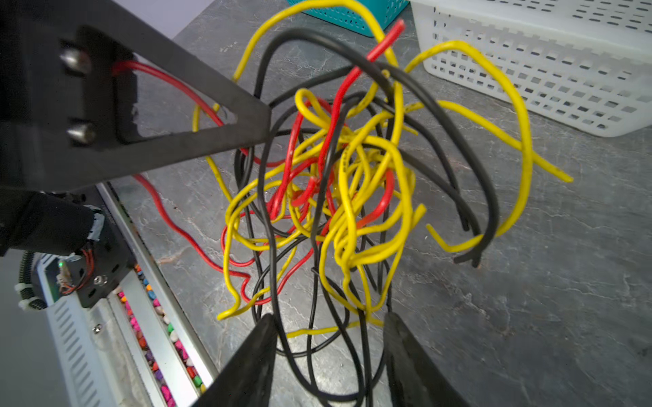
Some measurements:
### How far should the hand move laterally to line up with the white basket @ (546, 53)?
right by 16.3 centimetres

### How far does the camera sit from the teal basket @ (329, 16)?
34.6 centimetres

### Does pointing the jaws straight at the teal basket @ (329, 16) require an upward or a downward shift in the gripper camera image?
up

